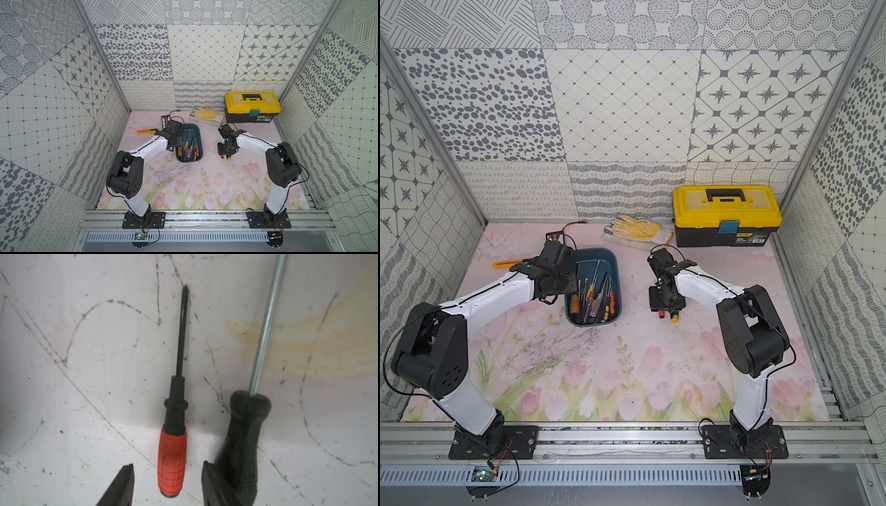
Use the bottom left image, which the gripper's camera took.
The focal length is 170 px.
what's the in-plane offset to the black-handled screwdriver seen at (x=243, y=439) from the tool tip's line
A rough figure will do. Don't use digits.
four centimetres right and two centimetres up

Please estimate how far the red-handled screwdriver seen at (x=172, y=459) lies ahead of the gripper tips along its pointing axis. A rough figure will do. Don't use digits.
one centimetre

